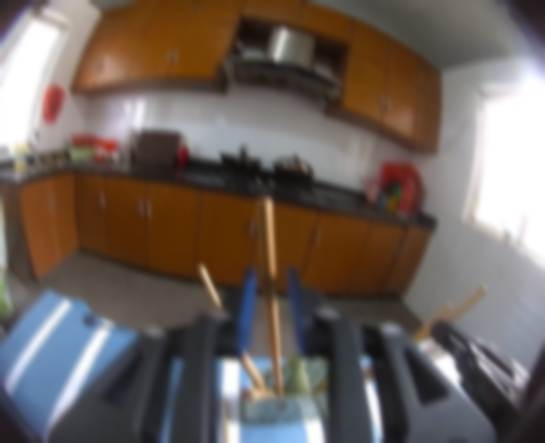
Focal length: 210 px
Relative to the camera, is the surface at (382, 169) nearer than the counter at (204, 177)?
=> no
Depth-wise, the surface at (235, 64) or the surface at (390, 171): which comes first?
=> the surface at (235, 64)
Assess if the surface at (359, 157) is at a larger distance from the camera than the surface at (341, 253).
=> yes
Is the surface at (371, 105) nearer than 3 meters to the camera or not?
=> yes
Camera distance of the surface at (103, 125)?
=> roughly 1.44 meters
